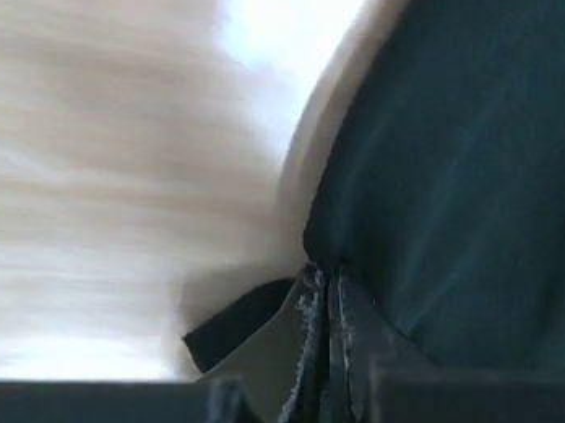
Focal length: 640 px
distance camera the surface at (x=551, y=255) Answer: 0.168 m
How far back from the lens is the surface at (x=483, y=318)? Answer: 0.172 m
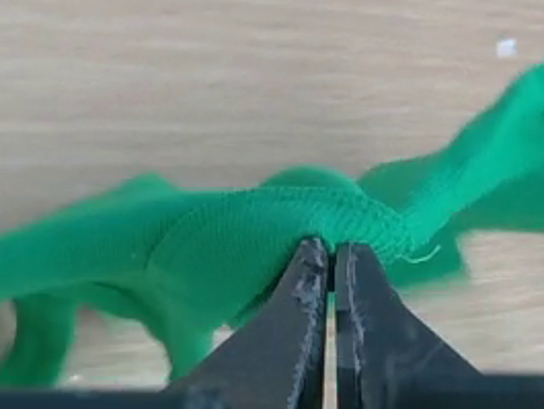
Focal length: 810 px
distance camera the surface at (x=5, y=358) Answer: 0.447 m
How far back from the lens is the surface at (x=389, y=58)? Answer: 0.634 m
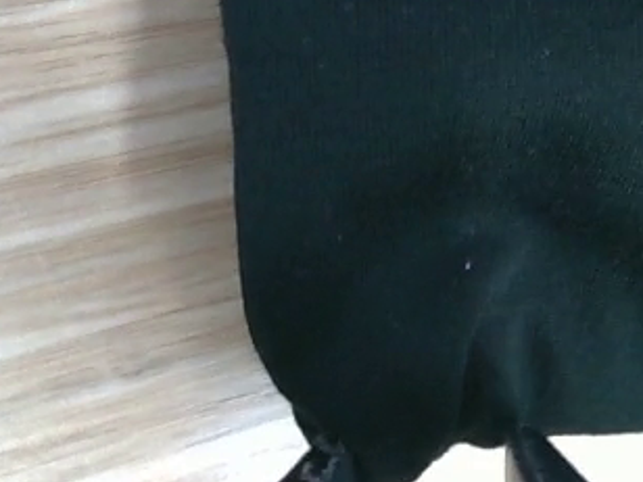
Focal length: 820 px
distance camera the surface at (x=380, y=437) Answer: 0.148 m
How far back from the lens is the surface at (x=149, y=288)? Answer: 0.142 m
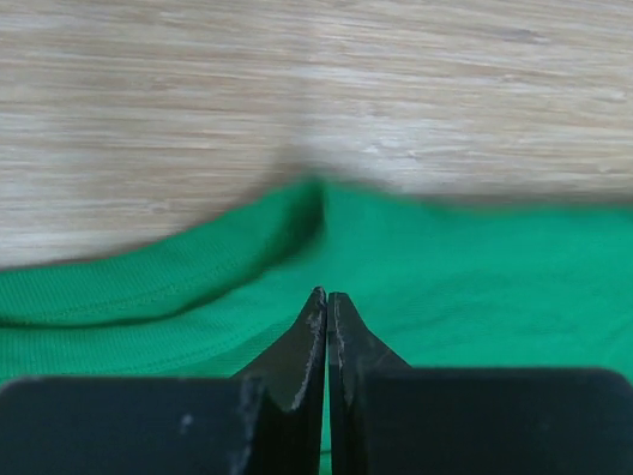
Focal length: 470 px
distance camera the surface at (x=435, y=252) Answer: 0.210 m
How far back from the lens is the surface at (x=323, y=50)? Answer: 0.184 m
